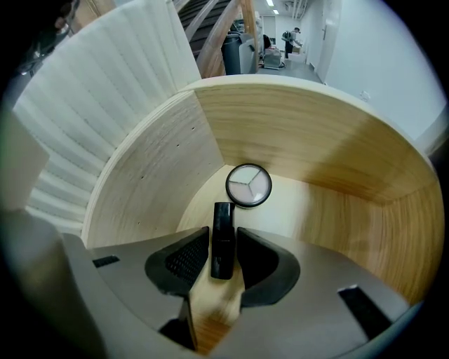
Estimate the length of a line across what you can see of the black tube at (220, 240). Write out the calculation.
True size ≈ 2.3 cm
Edge pixels: (211, 240), (235, 241)
Apparent size = sqrt((235 - 211)^2 + (241 - 240)^2) = 24 px
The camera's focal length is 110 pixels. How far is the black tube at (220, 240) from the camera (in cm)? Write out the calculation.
Distance = focal length * true size / apparent size = 110 * 2.3 / 24 = 10.5 cm
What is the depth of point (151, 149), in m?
0.065
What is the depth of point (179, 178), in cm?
9.5
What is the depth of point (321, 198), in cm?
8.9
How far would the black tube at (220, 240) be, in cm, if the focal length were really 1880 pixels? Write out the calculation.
Distance = focal length * true size / apparent size = 1880 * 2.3 / 24 = 180.2 cm
